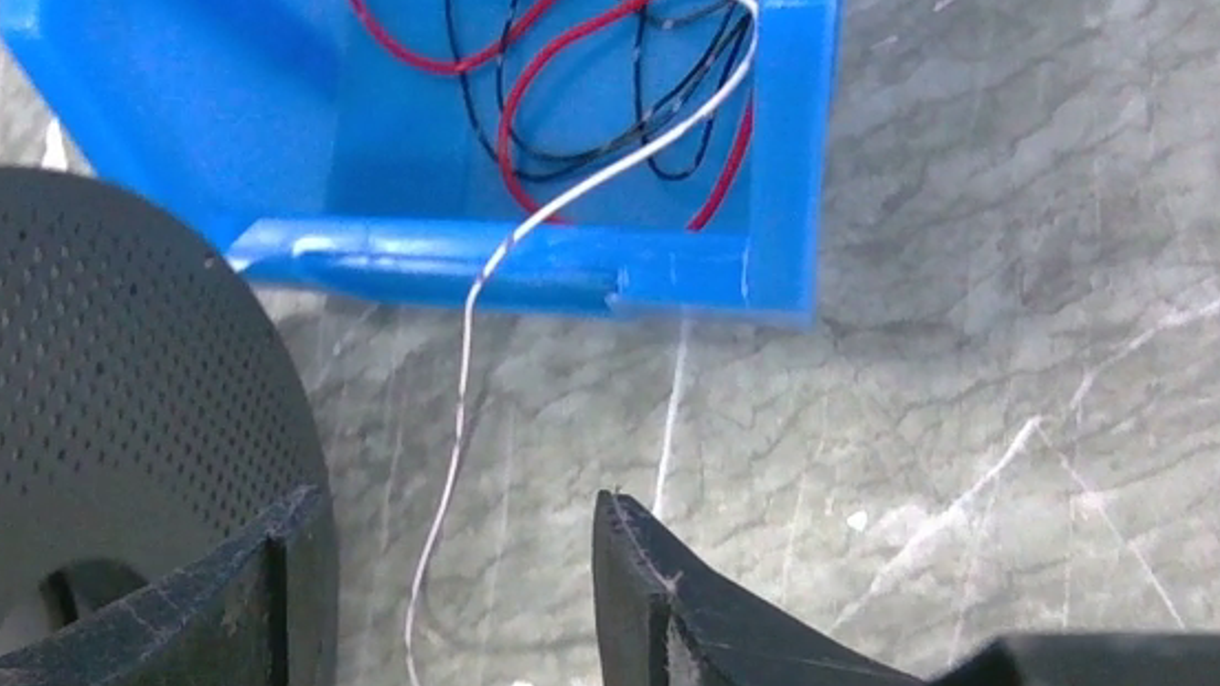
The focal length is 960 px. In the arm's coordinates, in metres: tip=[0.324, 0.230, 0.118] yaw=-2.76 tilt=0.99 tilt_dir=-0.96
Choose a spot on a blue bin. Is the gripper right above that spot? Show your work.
Blue bin: pixel (237, 106)
Spot straight below the gripper: (615, 503)
Error right in the image ~ -0.082 m
Error up in the image ~ 0.097 m
Image right, in the arm's axes = (cos(yaw), sin(yaw)) = (cos(-2.76), sin(-2.76)) = (-0.928, -0.372)
Image up, in the arm's axes = (-sin(yaw), cos(yaw)) = (0.372, -0.928)
Move = error right * image right + error up * image up = -0.082 * (-0.928, -0.372) + 0.097 * (0.372, -0.928) = (0.112, -0.060) m
Goal = tip + move = (0.324, 0.230) + (0.112, -0.060) = (0.436, 0.170) m
Length of the move = sqrt(0.112**2 + (-0.060)**2) = 0.127 m
Lined up (within 0.02 m)? 0.127 >= 0.02, so no
